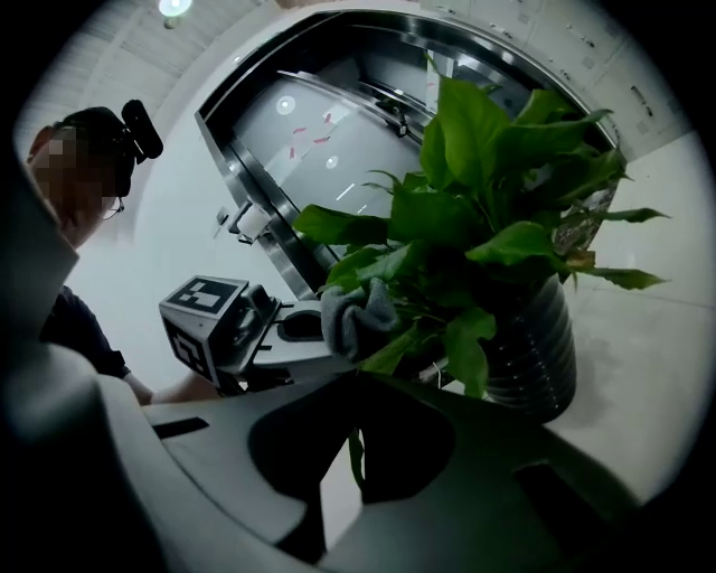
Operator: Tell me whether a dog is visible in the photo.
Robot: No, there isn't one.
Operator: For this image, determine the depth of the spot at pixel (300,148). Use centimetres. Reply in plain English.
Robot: The camera depth at the spot at pixel (300,148) is 84.0 centimetres.
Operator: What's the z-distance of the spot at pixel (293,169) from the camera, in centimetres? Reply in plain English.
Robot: Along the camera's viewing axis, the spot at pixel (293,169) is 86.7 centimetres out.
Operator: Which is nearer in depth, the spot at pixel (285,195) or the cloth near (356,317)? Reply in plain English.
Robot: Of the spot at pixel (285,195) and the cloth near (356,317), the one in front from the camera's view is the cloth near (356,317).
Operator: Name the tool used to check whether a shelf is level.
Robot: A spirit level.
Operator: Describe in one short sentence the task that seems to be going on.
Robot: Someone seems to be wiping a potted plant's leaves with a cloth held in a gripper.
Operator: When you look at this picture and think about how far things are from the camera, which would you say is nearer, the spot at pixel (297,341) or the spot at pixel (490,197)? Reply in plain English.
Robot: Comparing the spot at pixel (297,341) and the spot at pixel (490,197), the smaller distance from the camera belongs to the spot at pixel (297,341).
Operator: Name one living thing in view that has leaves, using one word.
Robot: Plant
